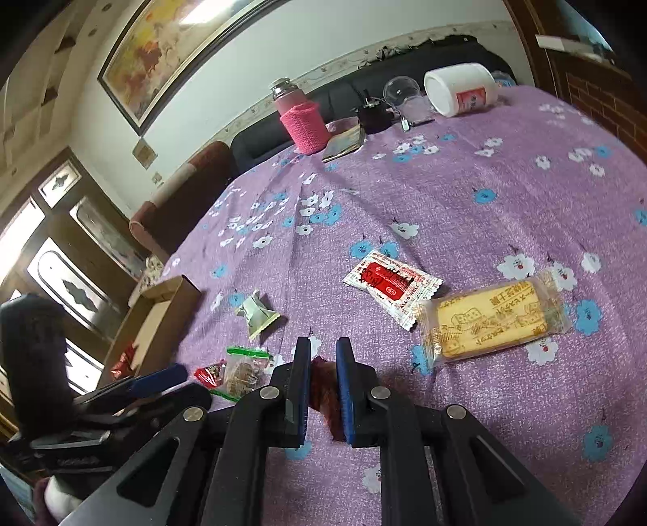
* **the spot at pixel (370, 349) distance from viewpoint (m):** 0.15
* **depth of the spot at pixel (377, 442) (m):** 0.06
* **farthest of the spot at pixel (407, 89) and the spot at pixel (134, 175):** spot at pixel (134, 175)
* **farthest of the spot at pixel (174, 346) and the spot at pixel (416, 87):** spot at pixel (416, 87)
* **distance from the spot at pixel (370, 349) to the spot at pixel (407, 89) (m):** 0.45
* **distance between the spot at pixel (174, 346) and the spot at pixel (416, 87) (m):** 0.57
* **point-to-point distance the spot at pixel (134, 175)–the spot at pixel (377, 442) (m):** 3.16
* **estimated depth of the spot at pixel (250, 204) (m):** 0.47
